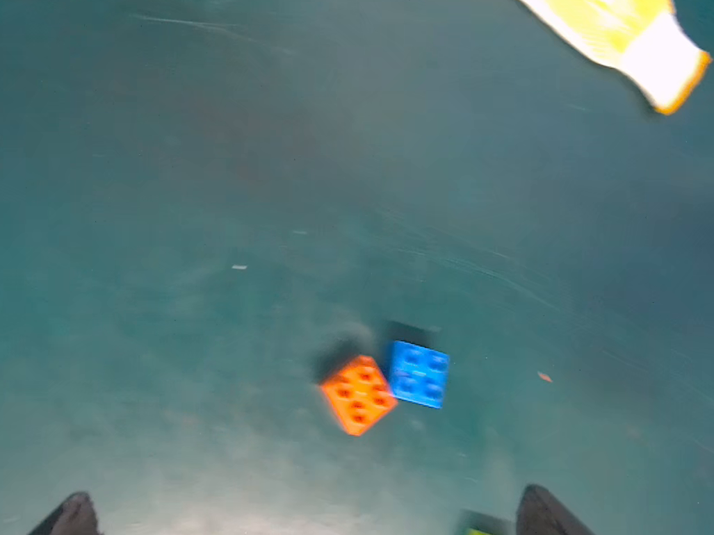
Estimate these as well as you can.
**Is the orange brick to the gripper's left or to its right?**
right

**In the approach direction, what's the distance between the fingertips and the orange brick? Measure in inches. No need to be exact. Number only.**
5

